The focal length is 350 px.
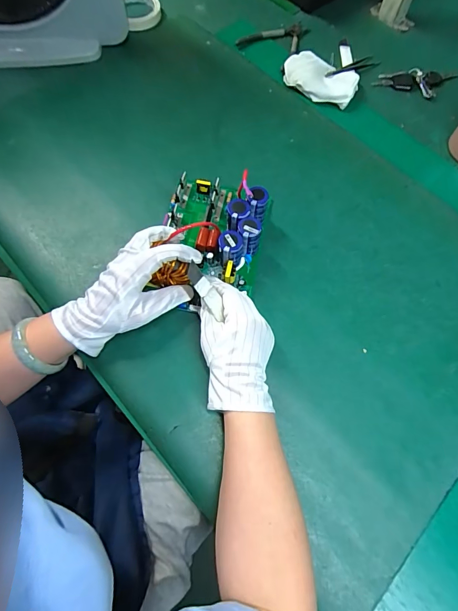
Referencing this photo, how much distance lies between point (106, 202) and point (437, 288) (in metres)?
0.477

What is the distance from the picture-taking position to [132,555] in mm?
429

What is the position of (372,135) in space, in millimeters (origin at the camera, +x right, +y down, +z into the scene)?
(235, -279, 556)

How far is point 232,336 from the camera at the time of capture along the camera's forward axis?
357mm

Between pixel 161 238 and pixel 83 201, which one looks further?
pixel 83 201

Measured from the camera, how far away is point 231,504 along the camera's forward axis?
321 millimetres

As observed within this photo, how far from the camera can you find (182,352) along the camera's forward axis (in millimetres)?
421

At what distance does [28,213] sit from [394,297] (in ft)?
1.669

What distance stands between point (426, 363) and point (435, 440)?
8.8 cm

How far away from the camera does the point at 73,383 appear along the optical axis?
677 mm

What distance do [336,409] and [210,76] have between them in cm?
56.6

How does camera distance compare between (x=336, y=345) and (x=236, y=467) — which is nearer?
(x=236, y=467)

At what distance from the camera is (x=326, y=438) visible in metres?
0.393

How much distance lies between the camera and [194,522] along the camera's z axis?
0.465 m

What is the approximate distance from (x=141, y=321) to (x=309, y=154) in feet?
1.201

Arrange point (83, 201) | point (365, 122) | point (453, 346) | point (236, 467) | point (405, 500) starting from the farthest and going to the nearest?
point (365, 122)
point (83, 201)
point (453, 346)
point (405, 500)
point (236, 467)

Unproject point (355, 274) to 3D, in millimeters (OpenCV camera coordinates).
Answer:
(172, -43, 469)

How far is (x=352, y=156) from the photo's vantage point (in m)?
0.539

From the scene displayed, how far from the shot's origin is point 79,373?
0.702 metres

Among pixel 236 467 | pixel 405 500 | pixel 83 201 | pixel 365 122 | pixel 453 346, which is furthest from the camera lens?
pixel 365 122

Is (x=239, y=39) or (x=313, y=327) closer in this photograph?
(x=313, y=327)

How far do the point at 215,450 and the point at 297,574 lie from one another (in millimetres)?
132

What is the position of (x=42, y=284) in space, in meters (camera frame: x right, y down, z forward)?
(-0.234, -0.027, 0.446)
